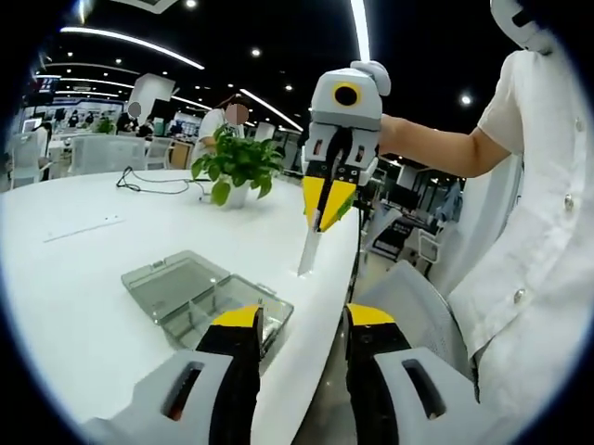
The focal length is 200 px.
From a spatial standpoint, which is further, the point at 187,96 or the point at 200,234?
the point at 187,96

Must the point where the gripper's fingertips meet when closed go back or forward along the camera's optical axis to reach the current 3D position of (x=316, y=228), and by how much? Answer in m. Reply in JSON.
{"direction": "forward", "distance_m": 0.042}

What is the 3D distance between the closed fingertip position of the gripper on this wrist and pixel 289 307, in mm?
170

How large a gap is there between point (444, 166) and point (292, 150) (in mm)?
5156

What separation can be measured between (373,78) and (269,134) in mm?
5521

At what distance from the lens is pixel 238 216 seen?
0.677 meters

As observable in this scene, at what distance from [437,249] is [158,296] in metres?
2.681

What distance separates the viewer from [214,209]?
2.143 feet

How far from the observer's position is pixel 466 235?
1741mm

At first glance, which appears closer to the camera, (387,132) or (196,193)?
(387,132)

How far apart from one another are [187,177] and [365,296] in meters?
1.055

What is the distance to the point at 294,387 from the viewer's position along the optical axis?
180mm

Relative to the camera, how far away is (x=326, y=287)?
0.429 meters

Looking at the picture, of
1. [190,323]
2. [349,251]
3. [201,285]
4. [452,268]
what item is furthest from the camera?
[452,268]

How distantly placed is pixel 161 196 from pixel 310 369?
72.9 centimetres

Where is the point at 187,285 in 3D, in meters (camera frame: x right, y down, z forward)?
(-0.179, 0.100, 0.258)

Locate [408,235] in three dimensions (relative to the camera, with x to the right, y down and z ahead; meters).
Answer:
(1.665, 0.227, 2.708)

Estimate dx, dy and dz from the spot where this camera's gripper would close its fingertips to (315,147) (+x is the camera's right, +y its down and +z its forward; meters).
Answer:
(0.011, -0.134, 0.076)

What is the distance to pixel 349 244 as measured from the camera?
2.513 feet

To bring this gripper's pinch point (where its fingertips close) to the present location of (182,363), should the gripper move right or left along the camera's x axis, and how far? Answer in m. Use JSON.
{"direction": "left", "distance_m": 0.046}

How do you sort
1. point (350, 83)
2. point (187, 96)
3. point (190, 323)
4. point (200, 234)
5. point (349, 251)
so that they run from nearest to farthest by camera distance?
point (350, 83)
point (190, 323)
point (200, 234)
point (349, 251)
point (187, 96)

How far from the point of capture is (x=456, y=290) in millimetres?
184

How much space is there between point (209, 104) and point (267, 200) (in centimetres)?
553.0

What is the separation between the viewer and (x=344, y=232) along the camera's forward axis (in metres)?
0.906

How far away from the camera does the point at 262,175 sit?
0.685m

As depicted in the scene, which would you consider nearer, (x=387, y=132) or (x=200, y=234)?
(x=387, y=132)

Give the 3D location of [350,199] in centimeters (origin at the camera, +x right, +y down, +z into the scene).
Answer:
(4.2, -1.9, 16.4)
